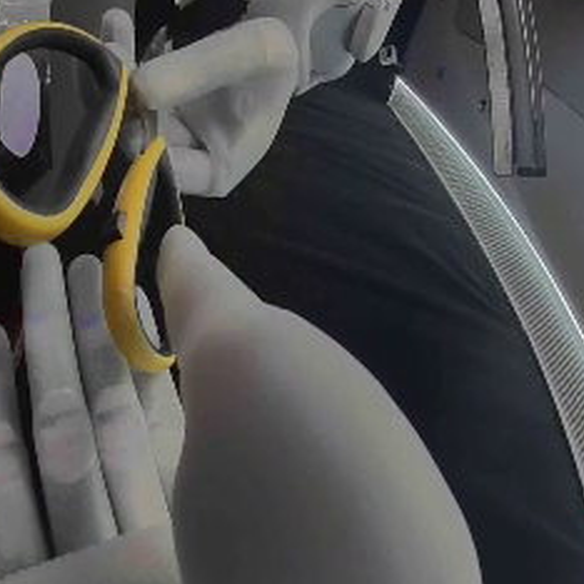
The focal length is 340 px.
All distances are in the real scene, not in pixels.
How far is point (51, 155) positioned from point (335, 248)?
2.999 ft

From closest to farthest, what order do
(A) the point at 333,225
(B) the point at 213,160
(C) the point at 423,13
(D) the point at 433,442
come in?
(B) the point at 213,160 < (D) the point at 433,442 < (A) the point at 333,225 < (C) the point at 423,13

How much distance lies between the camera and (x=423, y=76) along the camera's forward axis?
6.701 ft

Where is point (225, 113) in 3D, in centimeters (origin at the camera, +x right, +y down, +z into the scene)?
(-3.6, -8.3, 18.3)

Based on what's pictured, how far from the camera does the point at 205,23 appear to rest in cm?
179.6

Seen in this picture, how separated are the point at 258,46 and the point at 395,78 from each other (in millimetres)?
2447

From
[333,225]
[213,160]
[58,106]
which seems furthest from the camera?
[333,225]

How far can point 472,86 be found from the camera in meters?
1.65

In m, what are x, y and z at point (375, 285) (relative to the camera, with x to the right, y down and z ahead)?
(0.278, -0.020, 1.109)

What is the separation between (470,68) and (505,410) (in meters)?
1.50

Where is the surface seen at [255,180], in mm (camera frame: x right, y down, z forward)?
(-126, -326, 1204)

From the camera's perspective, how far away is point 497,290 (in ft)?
4.61

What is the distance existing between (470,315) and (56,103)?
1.34 metres

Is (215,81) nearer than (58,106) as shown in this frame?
Yes

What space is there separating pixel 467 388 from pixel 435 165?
49.84 inches

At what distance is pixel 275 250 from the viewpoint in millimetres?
1034

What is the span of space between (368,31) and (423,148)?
2.03 metres

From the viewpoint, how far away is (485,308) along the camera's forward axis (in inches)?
50.66

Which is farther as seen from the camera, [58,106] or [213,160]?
[58,106]

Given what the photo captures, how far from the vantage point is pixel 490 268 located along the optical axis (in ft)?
4.89

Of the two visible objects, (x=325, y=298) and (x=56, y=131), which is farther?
(x=325, y=298)

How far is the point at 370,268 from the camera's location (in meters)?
1.15

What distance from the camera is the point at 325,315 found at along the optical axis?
0.96m
